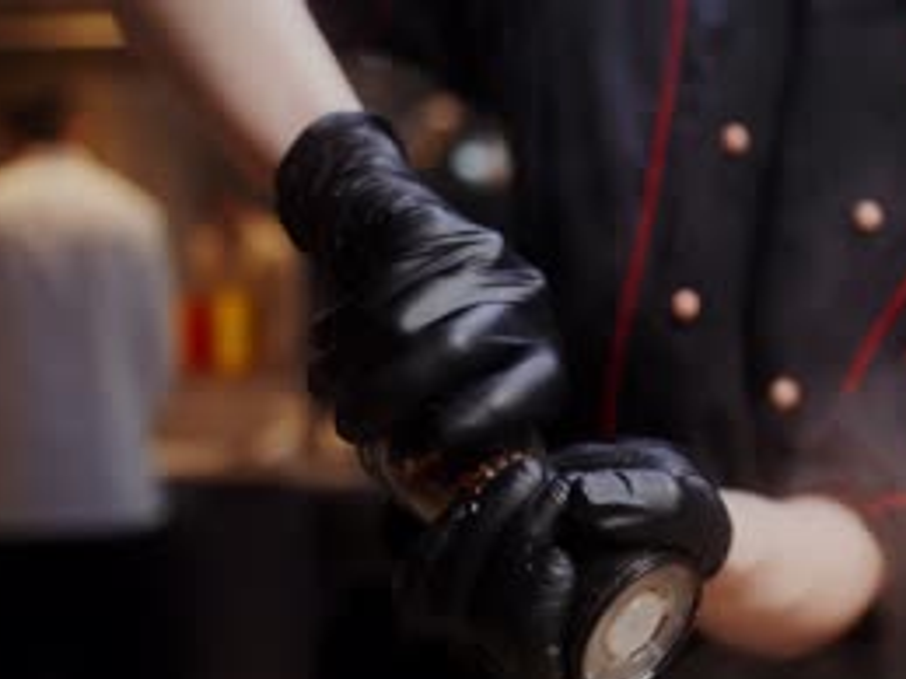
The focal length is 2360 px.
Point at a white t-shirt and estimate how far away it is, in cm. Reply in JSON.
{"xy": [54, 341], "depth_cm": 425.8}
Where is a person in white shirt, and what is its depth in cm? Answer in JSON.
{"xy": [64, 470], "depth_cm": 429.5}
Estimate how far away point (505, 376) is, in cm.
123.2
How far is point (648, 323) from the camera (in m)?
1.52
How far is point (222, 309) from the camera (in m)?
5.65
